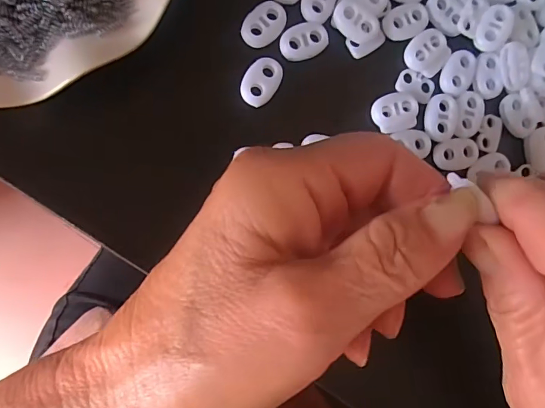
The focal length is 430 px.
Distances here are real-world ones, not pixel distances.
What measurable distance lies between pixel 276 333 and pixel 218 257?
0.93 inches

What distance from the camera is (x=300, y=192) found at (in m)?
0.111

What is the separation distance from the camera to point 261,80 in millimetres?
193

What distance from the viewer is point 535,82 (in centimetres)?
21.1

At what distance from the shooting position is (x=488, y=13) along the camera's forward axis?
0.205m

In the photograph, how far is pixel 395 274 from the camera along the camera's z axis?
10.7 cm

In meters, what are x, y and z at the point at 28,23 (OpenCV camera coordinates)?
(-0.090, -0.067, 0.159)

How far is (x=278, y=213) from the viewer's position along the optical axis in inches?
4.28

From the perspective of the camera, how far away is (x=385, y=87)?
20.8 centimetres

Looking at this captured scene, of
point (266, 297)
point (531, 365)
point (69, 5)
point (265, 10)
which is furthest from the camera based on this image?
point (265, 10)

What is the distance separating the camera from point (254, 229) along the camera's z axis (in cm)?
10.8

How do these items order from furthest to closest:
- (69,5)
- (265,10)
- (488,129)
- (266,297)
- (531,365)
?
1. (488,129)
2. (265,10)
3. (69,5)
4. (531,365)
5. (266,297)

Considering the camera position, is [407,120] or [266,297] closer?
[266,297]

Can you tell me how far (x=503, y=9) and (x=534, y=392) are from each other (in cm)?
17.1

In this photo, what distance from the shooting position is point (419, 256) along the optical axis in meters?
0.111

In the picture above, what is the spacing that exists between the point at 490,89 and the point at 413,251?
5.50 inches

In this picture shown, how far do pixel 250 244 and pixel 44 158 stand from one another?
12.6 centimetres

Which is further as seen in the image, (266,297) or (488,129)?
(488,129)

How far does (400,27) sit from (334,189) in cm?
12.6

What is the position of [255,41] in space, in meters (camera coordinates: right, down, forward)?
(-0.008, -0.074, 0.195)

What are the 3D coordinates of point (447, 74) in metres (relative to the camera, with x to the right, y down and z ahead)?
(0.085, -0.062, 0.208)

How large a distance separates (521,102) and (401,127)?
63 millimetres

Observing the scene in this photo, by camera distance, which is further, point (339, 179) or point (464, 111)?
point (464, 111)
